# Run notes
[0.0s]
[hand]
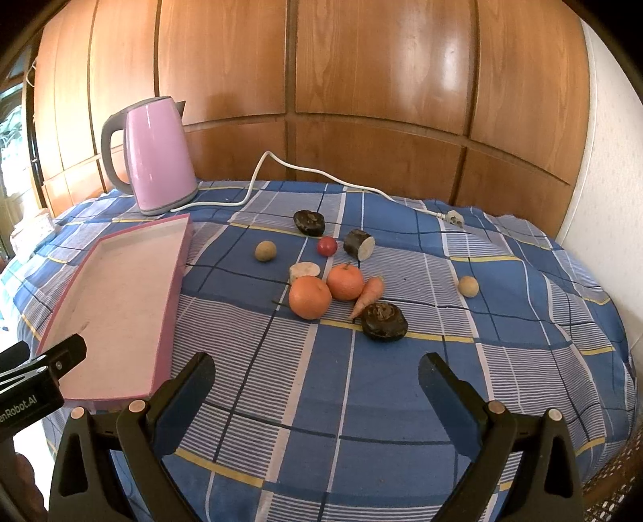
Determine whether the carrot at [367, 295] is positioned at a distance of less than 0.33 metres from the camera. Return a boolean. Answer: true
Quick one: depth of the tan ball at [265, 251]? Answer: roughly 0.299 metres
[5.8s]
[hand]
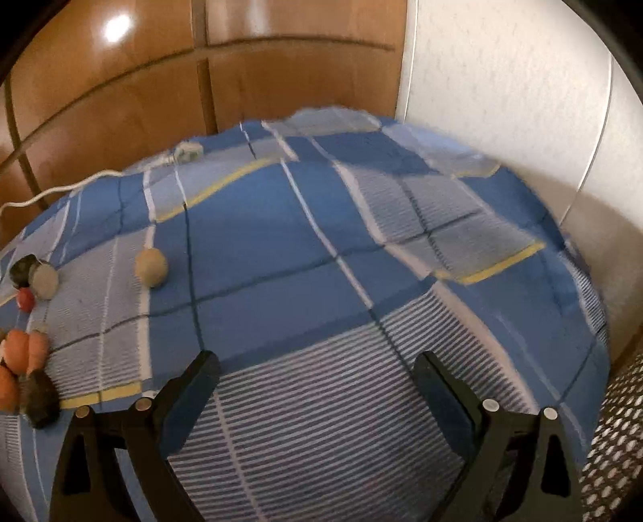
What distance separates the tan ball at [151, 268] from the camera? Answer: roughly 0.137 metres
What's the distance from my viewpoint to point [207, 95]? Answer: roughly 0.293 metres
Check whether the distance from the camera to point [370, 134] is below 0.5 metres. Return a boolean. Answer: true
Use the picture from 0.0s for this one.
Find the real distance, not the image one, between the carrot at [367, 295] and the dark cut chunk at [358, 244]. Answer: roughly 0.080 metres
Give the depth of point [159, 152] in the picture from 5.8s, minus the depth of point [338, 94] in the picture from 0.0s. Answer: -0.078 metres
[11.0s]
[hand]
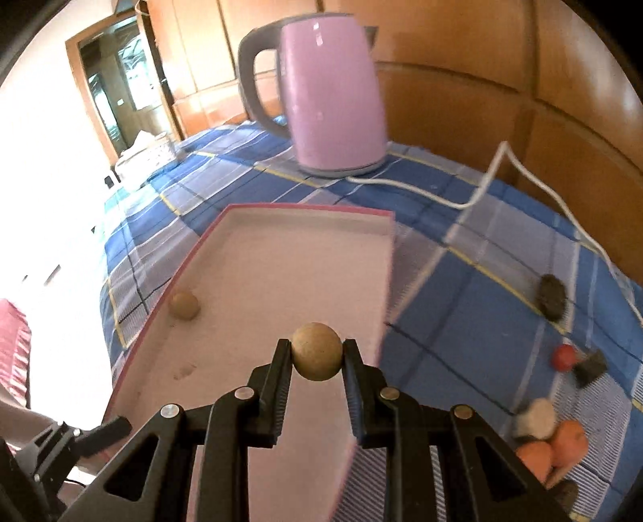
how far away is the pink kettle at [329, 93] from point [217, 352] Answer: roughly 0.311 metres
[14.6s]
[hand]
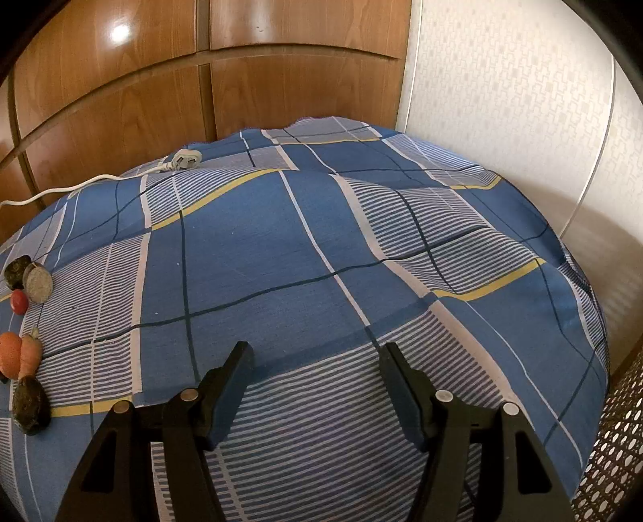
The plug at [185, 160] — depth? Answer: roughly 0.245 metres
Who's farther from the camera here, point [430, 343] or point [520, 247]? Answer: point [520, 247]
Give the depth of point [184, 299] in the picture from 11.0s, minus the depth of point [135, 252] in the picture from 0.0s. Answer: -0.112 metres
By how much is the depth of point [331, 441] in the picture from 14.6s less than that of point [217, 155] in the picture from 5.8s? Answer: 0.181 metres
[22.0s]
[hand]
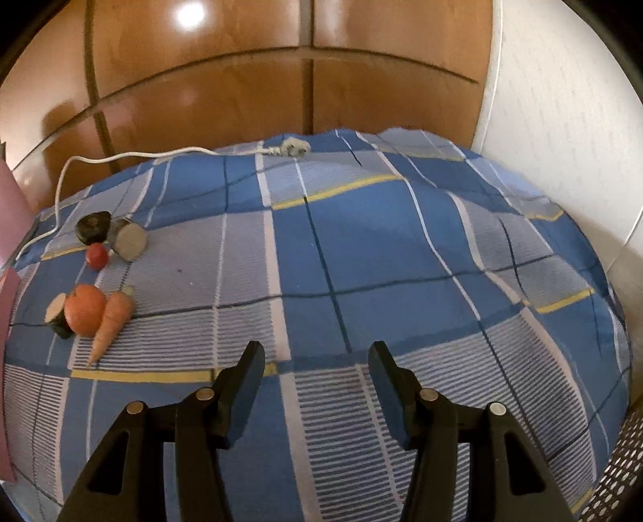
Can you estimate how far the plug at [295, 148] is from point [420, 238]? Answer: roughly 0.194 metres
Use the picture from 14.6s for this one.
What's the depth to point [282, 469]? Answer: roughly 0.082 metres
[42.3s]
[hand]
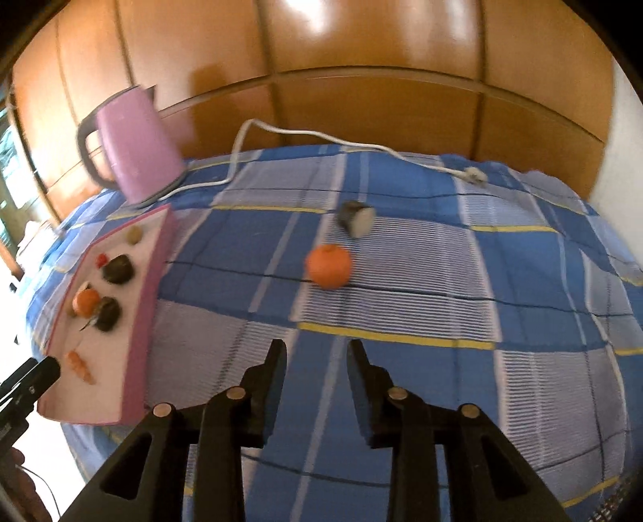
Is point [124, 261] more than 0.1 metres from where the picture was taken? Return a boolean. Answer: true
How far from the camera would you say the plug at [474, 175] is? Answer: roughly 0.295 metres
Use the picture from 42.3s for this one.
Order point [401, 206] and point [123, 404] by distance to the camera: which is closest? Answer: point [123, 404]
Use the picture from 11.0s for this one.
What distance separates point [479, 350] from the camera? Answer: roughly 0.162 metres
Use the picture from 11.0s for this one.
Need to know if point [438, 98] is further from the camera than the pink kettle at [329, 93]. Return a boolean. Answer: true
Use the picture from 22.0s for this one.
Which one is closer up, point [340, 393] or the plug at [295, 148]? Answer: point [340, 393]
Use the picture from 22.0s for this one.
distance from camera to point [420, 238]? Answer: roughly 0.199 metres
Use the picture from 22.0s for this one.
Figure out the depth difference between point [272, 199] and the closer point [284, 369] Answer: roughly 0.106 metres
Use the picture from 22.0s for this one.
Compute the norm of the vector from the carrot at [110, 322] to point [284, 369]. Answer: roughly 0.125 metres
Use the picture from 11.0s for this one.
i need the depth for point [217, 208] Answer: roughly 0.336 metres
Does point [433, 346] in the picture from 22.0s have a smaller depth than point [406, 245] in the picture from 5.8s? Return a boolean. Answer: true
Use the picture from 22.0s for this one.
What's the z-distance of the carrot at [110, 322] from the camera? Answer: roughly 0.124 metres
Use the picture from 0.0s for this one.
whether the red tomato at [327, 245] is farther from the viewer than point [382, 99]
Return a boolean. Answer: false
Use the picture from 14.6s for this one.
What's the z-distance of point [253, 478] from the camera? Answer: roughly 0.078 metres
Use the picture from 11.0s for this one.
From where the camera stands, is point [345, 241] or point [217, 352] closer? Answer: point [217, 352]
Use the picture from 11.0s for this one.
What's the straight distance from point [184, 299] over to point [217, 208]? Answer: roughly 0.185 metres
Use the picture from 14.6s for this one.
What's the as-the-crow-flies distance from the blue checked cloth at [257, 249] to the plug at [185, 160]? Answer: roughly 0.185 metres
